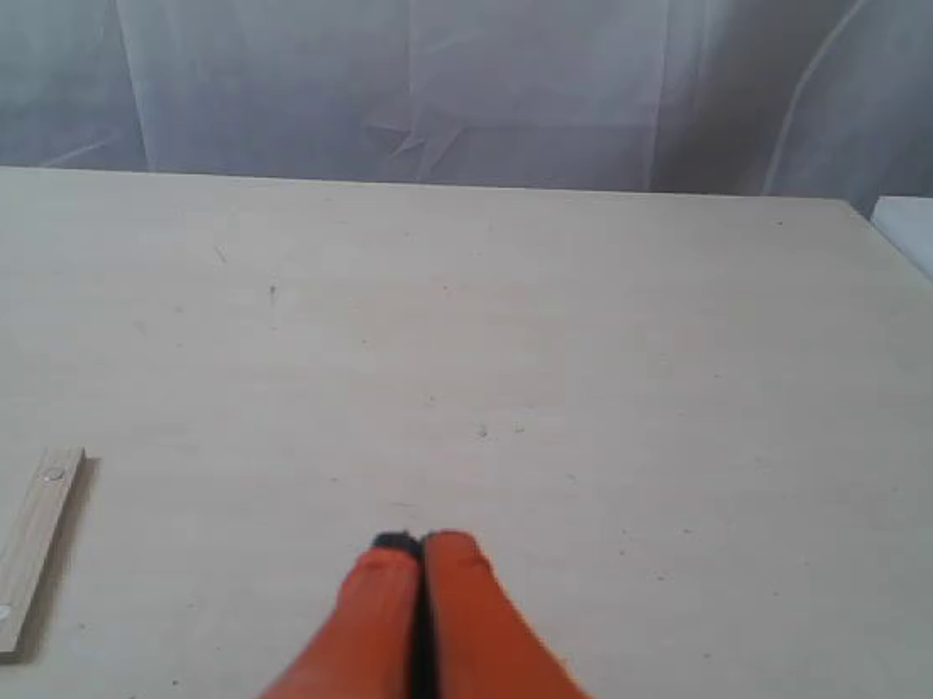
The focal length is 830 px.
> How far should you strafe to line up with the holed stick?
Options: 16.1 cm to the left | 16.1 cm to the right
16.1 cm to the left
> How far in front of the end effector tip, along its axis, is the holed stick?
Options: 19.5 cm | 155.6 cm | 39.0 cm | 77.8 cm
19.5 cm
